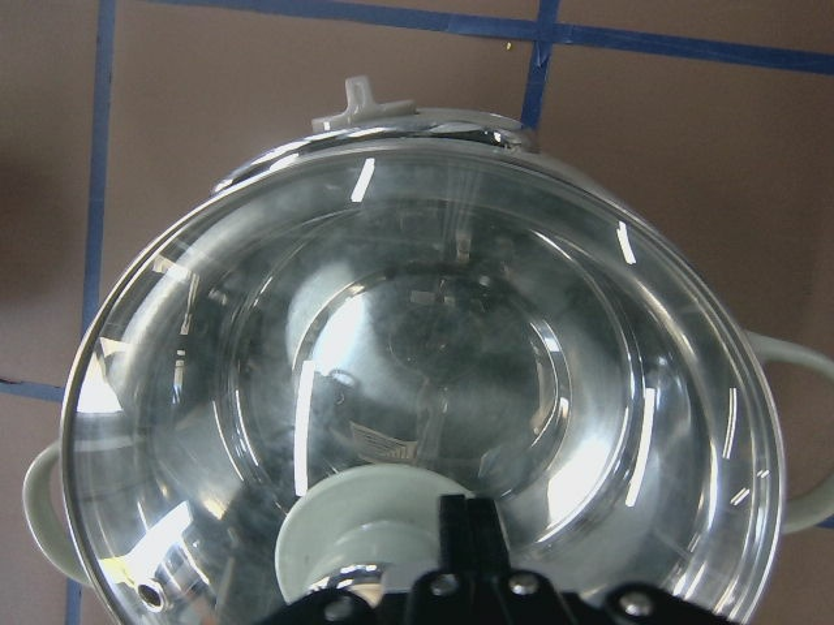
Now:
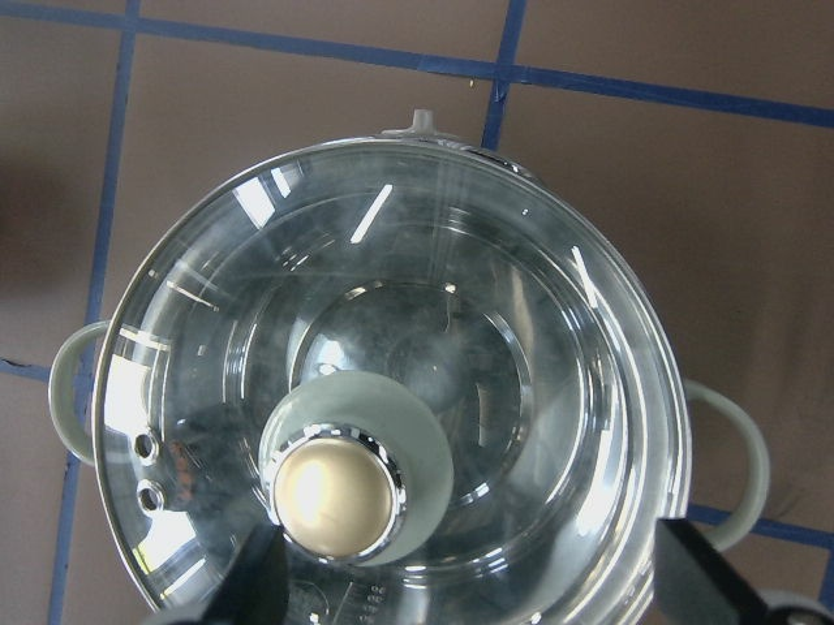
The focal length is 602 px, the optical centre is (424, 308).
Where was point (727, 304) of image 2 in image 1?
[797, 283]
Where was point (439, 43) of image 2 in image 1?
[470, 1]
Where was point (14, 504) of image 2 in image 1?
[18, 533]
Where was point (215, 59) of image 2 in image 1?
[212, 27]
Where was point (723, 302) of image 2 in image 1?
[792, 282]
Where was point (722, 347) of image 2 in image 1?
[791, 330]
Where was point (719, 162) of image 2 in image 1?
[788, 127]
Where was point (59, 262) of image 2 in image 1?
[47, 266]
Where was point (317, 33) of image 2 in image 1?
out of view
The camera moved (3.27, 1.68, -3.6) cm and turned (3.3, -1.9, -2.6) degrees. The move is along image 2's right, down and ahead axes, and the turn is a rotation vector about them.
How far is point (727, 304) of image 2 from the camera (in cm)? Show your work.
Match in image 1: (797, 283)
Lens distortion: small
With the camera's turn undone = (797, 283) rotated by (-3.3, 1.9, 2.6) degrees = (825, 335)
Shift in x = 825 - 727 = 98 px
Pixels from centre = 825 - 424 = 401 px
Depth = (focal length * move right - pixels from centre * move ahead) / shift = (602 * 3.27 - 401 * (-3.6)) / 98 = (1968.54 - (-1443.6)) / 98 = 3412.14 / 98 = 34.8 cm
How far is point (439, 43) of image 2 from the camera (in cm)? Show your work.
Match in image 1: (470, 1)
Lens distortion: small
With the camera's turn undone = (470, 1) rotated by (-3.3, 1.9, 2.6) degrees = (501, 45)
Shift in x = 501 - 439 = 62 px
Pixels from centre = 501 - 424 = 77 px
Depth = (focal length * move right - pixels from centre * move ahead) / shift = (602 * 3.27 - 77 * (-3.6)) / 62 = (1968.54 - (-277.2)) / 62 = 2245.74 / 62 = 36.2 cm
